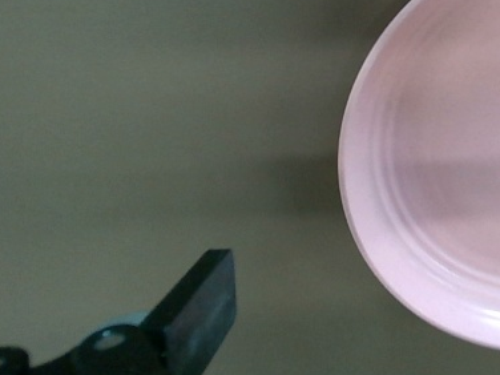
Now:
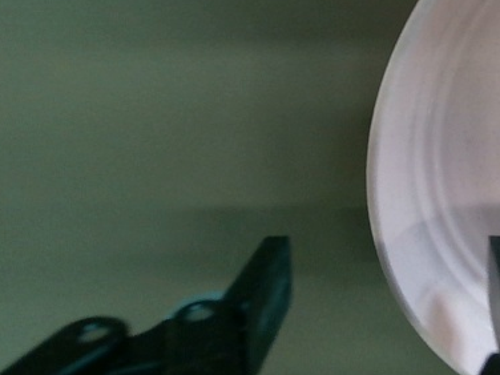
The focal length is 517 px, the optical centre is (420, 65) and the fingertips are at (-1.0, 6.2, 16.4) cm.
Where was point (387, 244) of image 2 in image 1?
[349, 196]
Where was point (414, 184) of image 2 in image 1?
[369, 153]
